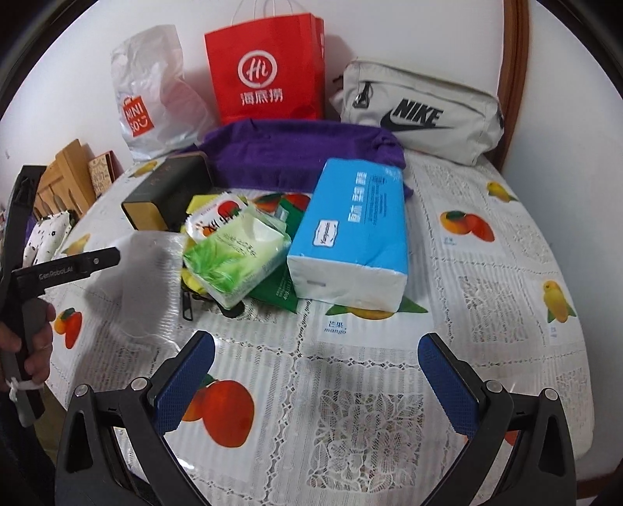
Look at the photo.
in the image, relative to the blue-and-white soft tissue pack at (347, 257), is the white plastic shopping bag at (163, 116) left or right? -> left
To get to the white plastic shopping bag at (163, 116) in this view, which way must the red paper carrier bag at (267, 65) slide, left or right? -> left
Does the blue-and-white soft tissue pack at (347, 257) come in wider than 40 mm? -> yep
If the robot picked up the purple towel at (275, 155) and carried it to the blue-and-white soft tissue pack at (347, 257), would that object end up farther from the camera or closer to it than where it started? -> closer
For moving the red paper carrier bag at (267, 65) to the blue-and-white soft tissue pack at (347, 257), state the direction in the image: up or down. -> down
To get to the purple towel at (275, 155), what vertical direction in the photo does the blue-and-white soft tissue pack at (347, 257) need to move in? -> up
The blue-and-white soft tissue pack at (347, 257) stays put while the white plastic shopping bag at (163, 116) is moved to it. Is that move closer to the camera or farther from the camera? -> closer
